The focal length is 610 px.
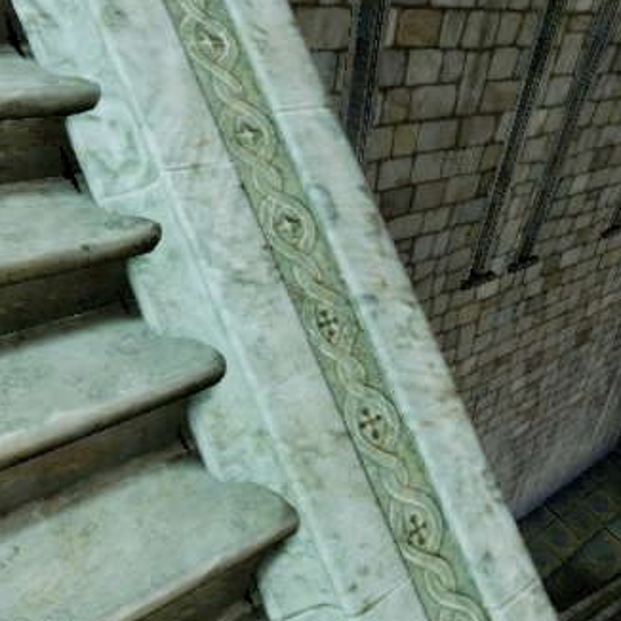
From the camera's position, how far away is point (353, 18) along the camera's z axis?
468cm

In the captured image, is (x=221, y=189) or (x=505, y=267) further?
(x=505, y=267)

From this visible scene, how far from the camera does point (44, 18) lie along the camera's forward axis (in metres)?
1.72

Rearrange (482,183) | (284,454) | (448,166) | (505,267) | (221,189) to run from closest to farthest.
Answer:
(284,454) < (221,189) < (448,166) < (482,183) < (505,267)

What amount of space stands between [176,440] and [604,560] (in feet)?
45.1

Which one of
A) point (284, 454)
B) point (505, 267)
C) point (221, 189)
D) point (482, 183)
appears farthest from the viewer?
point (505, 267)

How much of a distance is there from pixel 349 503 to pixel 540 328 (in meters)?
8.74

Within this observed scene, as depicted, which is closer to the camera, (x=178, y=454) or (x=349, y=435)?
(x=349, y=435)

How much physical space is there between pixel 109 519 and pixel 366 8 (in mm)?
4521

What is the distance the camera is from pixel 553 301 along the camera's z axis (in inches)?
363

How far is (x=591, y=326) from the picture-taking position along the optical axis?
1046 cm

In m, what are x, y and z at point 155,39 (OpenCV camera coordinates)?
(-0.36, -0.66, 1.62)

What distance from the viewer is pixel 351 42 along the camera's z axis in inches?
189

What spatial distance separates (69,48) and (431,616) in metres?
1.69

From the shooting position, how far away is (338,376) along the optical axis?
157 cm

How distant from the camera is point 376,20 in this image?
483cm

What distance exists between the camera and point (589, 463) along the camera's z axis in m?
14.1

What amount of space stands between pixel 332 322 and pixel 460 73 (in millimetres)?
4739

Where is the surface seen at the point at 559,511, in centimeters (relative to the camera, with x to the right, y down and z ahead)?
(577, 467, 1318)

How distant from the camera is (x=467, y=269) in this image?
751 cm

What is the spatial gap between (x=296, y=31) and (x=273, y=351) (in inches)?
37.5

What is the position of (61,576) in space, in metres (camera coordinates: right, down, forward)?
(-0.49, 0.54, 1.34)

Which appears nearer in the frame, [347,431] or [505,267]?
[347,431]
